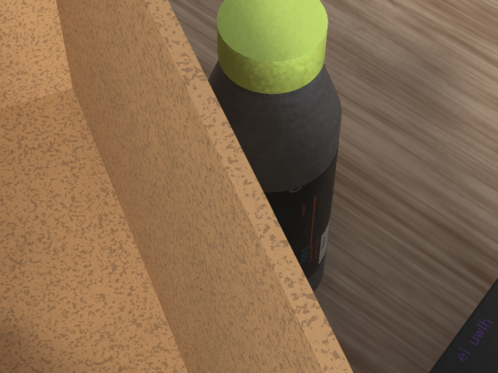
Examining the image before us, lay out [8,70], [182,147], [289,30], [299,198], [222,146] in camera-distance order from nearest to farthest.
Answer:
1. [222,146]
2. [182,147]
3. [289,30]
4. [299,198]
5. [8,70]

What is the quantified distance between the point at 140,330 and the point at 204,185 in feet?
0.498

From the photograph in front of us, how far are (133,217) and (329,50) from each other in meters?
0.125

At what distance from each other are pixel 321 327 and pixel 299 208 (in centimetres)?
14.6

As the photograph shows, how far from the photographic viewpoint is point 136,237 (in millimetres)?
395

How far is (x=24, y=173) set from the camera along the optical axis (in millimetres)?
421

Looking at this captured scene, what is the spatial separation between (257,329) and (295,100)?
9.2 cm

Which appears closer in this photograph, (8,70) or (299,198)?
(299,198)

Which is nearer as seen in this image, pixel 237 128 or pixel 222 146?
pixel 222 146

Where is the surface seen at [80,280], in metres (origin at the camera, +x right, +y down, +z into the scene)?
(-0.059, 0.033, 0.394)

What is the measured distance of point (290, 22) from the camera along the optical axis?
0.987 ft

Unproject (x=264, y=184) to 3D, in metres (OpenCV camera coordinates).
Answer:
(0.005, -0.001, 0.327)

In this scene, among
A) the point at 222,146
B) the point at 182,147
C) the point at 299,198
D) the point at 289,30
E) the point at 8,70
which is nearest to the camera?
the point at 222,146

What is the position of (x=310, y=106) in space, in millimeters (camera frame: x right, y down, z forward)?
(17, -23, 313)

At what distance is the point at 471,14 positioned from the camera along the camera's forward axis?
475 millimetres

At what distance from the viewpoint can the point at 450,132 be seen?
43.8cm

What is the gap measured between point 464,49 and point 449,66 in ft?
0.039

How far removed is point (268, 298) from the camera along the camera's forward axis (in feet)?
0.706

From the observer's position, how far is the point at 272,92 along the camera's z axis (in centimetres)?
30.3

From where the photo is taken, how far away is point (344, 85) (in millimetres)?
451

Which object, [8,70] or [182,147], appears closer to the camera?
[182,147]

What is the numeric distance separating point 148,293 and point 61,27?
105 mm

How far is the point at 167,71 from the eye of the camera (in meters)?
0.242
